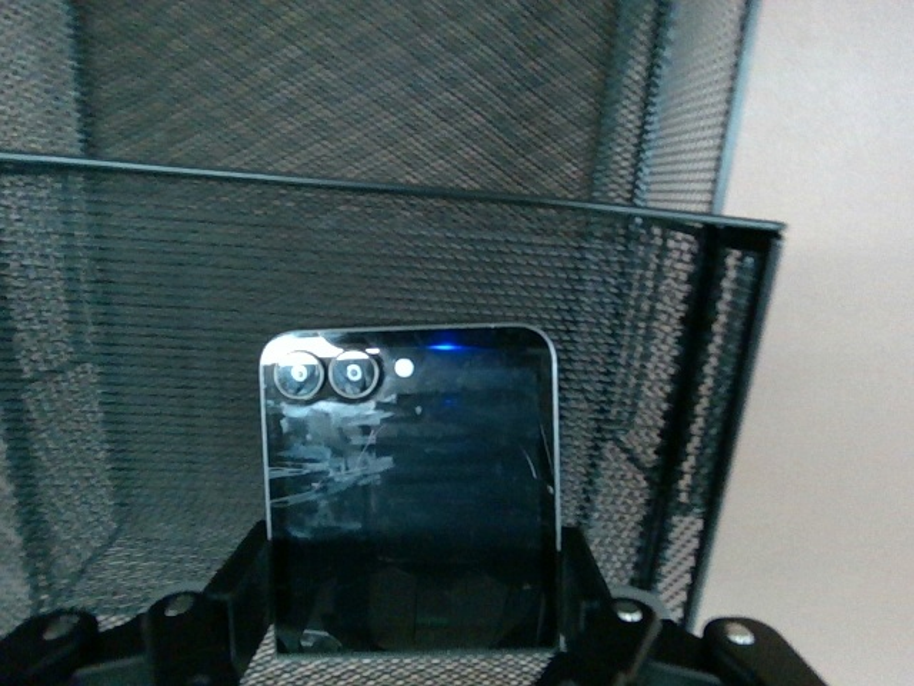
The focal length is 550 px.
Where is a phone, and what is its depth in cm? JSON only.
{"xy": [410, 439], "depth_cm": 14.2}
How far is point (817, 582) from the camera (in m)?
0.344
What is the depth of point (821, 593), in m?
0.346
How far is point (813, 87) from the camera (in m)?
0.267
